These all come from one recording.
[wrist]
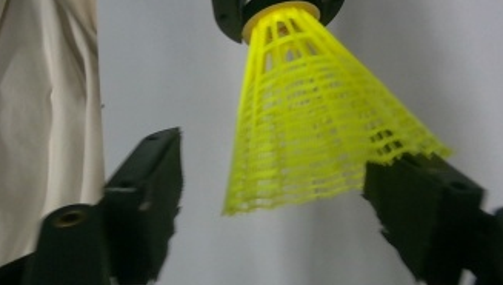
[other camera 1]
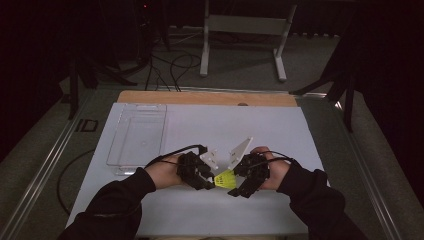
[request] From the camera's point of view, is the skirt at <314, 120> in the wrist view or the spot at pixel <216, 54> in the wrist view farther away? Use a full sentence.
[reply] When the spot at pixel <216, 54> in the wrist view and the skirt at <314, 120> in the wrist view are compared by camera distance, the farther is the spot at pixel <216, 54> in the wrist view.
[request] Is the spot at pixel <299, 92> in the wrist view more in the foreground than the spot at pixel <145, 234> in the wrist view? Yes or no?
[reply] no
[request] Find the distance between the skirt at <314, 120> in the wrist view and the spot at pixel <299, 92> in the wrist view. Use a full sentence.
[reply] The estimated distance from the spot at pixel <299, 92> in the wrist view to the skirt at <314, 120> in the wrist view is 9 mm.
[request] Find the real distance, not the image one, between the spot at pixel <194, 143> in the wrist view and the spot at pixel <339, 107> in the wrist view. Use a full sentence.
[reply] The distance of the spot at pixel <194, 143> in the wrist view from the spot at pixel <339, 107> in the wrist view is about 141 mm.
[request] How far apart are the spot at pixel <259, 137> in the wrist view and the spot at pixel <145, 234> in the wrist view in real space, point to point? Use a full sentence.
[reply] The segment joining the spot at pixel <259, 137> in the wrist view and the spot at pixel <145, 234> in the wrist view has a length of 42 mm.
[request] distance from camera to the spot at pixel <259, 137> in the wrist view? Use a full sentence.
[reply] Relative to the camera, the spot at pixel <259, 137> in the wrist view sits at a depth of 98 mm.
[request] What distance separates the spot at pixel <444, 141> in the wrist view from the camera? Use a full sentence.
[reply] The estimated depth of the spot at pixel <444, 141> in the wrist view from the camera is 205 mm.
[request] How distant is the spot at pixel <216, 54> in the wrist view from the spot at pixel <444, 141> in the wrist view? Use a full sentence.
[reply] Going straight from the spot at pixel <444, 141> in the wrist view to the spot at pixel <216, 54> in the wrist view covers 152 mm.
